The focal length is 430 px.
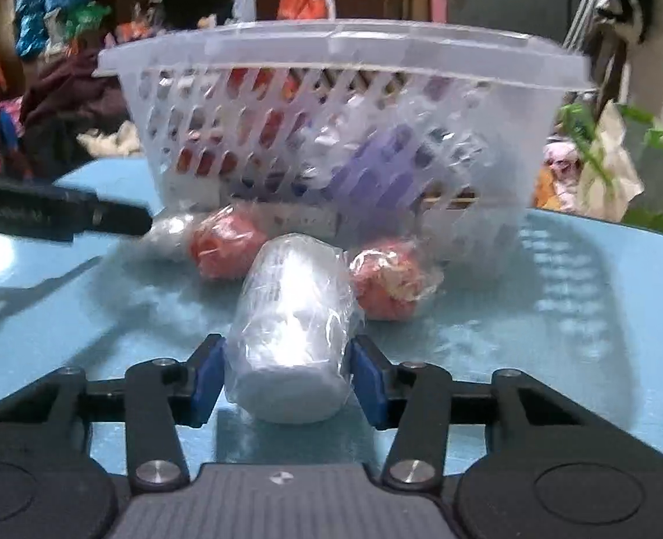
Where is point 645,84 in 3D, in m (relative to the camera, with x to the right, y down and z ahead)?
(1.003, -0.543, 0.999)

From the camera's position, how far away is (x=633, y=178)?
56.5 cm

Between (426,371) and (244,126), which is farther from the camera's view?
(244,126)

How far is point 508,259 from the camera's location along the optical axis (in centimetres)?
22.8

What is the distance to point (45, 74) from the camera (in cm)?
113.2

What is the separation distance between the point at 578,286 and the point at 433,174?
119 mm

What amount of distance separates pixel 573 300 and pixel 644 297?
0.06 m

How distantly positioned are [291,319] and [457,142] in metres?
0.11

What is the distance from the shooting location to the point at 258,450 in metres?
0.15

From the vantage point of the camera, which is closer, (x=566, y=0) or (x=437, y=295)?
(x=437, y=295)

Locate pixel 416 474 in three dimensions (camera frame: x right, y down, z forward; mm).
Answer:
(13, 31, 60)

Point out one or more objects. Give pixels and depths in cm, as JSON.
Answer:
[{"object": "white wrapped roll", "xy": [293, 319], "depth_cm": 12.7}]

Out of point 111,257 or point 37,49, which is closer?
point 111,257

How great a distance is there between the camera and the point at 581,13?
4.455ft

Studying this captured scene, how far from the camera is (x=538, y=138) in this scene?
173 mm

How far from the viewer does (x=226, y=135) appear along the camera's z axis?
222 mm

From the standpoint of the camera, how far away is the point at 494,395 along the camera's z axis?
0.278 ft

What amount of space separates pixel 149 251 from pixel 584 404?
26.0 centimetres
